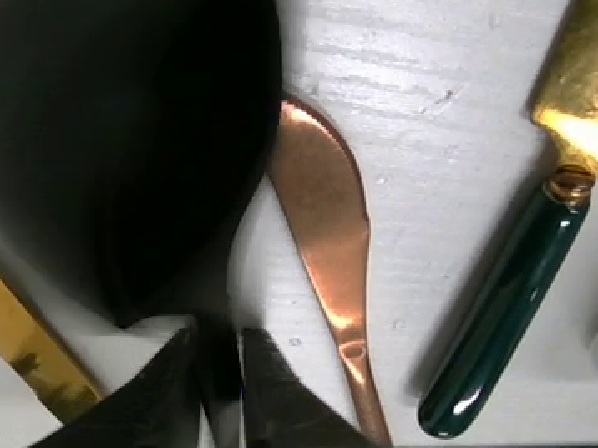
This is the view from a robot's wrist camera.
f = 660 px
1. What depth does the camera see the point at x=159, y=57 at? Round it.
About 4 in from the camera.
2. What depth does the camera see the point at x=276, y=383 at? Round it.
About 4 in from the camera.
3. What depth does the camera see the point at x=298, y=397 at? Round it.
About 4 in from the camera.
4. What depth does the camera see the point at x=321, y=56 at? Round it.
About 4 in from the camera.
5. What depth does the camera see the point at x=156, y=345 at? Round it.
About 6 in from the camera.
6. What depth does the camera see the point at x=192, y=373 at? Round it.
About 5 in from the camera.
